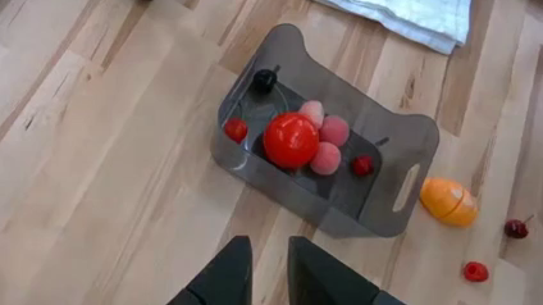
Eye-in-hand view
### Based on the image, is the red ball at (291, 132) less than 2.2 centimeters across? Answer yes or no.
No

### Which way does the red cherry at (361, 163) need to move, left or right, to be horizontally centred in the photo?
Left

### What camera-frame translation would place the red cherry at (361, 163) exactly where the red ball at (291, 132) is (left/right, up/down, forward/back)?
Left: 8.3 centimeters, then up: 2.7 centimeters, then back: 4.6 centimeters

